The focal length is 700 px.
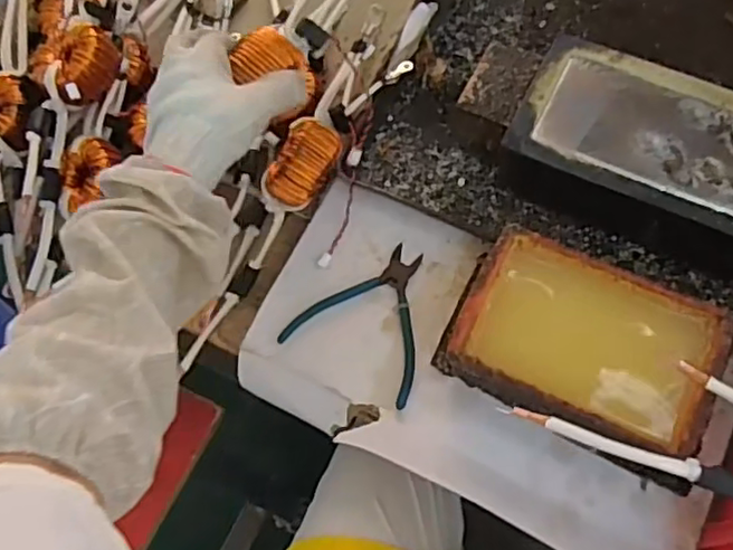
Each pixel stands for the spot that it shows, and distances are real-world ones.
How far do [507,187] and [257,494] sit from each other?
2.157 ft

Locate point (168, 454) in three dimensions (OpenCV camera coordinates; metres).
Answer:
(-0.185, 0.168, 0.664)

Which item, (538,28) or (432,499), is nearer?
(432,499)

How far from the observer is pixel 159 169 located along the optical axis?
1.445 ft

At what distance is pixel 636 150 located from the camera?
59.0 centimetres

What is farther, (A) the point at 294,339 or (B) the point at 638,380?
(A) the point at 294,339

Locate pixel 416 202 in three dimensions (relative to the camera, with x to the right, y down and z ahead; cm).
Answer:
(4.8, -7.0, 67.3)

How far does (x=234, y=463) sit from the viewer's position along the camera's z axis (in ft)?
3.468

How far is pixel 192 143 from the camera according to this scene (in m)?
0.468

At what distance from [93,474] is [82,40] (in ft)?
1.559

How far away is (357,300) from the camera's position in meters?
0.650

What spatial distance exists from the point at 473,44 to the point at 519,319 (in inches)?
13.54

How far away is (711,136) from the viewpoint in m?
0.587

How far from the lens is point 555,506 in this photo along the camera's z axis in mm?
556

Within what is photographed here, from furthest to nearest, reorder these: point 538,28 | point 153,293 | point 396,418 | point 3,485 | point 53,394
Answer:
point 538,28 > point 396,418 > point 153,293 > point 53,394 > point 3,485

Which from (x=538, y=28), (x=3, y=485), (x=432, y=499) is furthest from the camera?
(x=538, y=28)

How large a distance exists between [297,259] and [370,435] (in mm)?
185

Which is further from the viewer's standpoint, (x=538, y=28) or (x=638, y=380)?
(x=538, y=28)

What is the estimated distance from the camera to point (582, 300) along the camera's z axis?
565 millimetres

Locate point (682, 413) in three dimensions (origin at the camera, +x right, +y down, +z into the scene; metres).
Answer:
(0.238, 0.104, 0.514)

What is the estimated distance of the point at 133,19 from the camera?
2.524 feet

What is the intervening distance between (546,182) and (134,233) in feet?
1.293

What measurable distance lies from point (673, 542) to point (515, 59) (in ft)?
1.450
